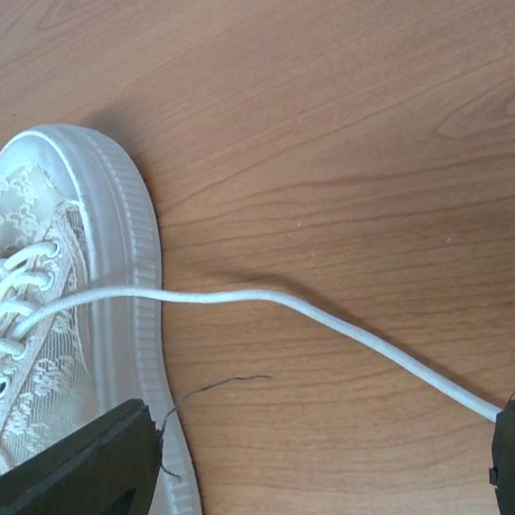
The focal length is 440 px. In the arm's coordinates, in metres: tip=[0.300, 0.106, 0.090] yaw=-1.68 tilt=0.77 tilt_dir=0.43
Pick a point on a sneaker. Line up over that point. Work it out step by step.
Sneaker: at (67, 223)
Spot straight below the gripper: (419, 394)
Error right in the picture: about -0.147 m
Error up in the picture: about 0.071 m
Picture right, in the arm's axes = (cos(yaw), sin(yaw)) = (cos(-1.68), sin(-1.68)) = (-0.109, -0.994)
Picture up, in the arm's axes = (-sin(yaw), cos(yaw)) = (0.994, -0.109)
Move = error right * picture right + error up * picture up = -0.147 * (-0.109, -0.994) + 0.071 * (0.994, -0.109) = (0.087, 0.138) m
New position = tip + move = (0.300, 0.106) + (0.087, 0.138) = (0.387, 0.244) m
Length of the move = sqrt(0.087^2 + 0.138^2) = 0.163 m
Lined up before the move (within 0.02 m)? 0.163 >= 0.02, so no
